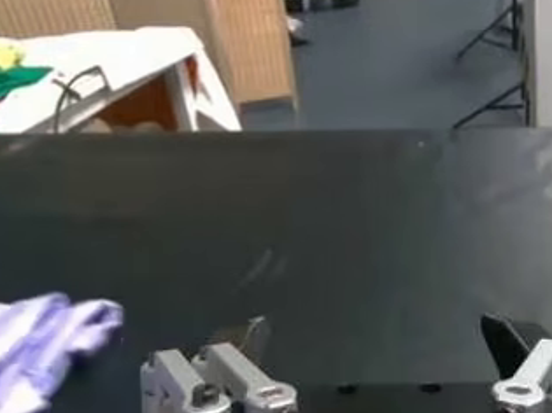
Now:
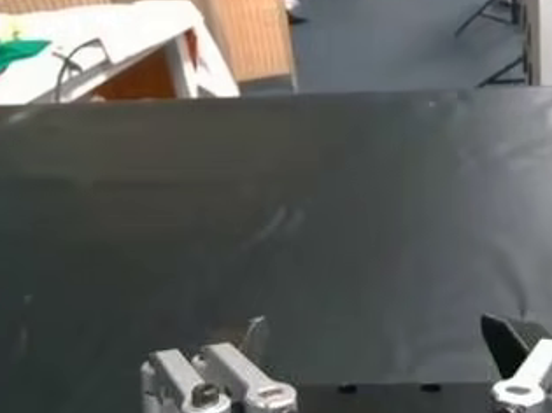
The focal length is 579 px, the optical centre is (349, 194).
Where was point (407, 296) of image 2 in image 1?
[387, 348]
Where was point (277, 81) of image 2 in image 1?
[279, 103]
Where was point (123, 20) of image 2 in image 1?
[124, 47]
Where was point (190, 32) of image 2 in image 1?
[190, 58]
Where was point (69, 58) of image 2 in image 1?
[68, 86]
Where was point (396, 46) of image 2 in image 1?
[398, 69]
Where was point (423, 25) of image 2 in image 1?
[424, 48]
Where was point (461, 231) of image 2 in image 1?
[444, 280]
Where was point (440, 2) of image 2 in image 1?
[442, 26]
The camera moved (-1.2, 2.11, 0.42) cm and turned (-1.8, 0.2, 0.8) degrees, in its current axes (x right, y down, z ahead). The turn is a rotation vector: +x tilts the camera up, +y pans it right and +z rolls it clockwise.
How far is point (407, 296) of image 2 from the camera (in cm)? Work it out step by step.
Same point in image 1: (387, 348)
Lens distortion: small
With the camera's turn undone = (387, 348) rotated by (1.8, -0.2, -0.8) degrees = (387, 328)
Parallax in y = 328 − 296 = 32 px
Pixels from centre = 328 − 194 = 134 px
Depth = (focal length × move down − pixels from centre × move ahead) ÷ parallax = (579 × 2.11 − 134 × 0.42) ÷ 32 = (1221.69 − 56.28) ÷ 32 = 1165.41 ÷ 32 = 36.4 cm
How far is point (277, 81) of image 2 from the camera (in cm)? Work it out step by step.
Same point in image 1: (279, 103)
Lens distortion: small
With the camera's turn undone = (279, 103) rotated by (1.8, -0.2, -0.8) degrees = (275, 85)
Parallax in y = 85 − 81 = 4 px, too small to triangulate
Estimated depth ≈ 286.4 cm
